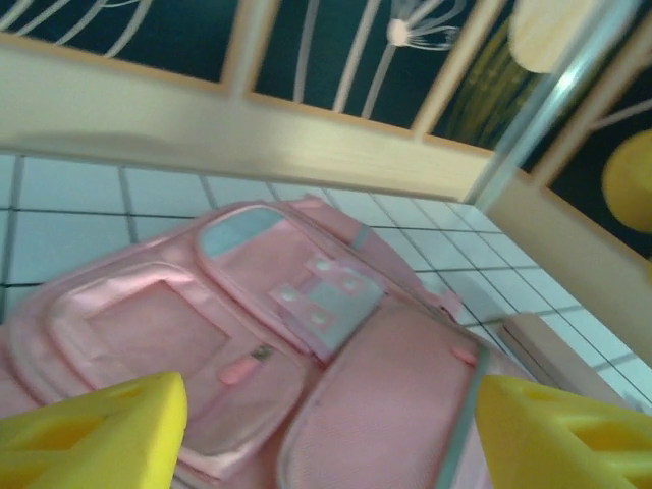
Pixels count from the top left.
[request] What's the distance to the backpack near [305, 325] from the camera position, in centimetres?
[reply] It's about 33.0 cm away.
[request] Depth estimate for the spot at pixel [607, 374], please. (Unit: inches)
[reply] About 21.2 in.
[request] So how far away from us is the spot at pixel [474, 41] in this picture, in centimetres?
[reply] 65.2 cm or so.
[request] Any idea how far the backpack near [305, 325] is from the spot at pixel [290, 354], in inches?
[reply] Just about 1.3 in.
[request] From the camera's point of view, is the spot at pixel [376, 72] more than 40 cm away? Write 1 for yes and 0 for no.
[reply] 1
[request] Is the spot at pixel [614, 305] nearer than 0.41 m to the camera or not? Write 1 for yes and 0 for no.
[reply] 0
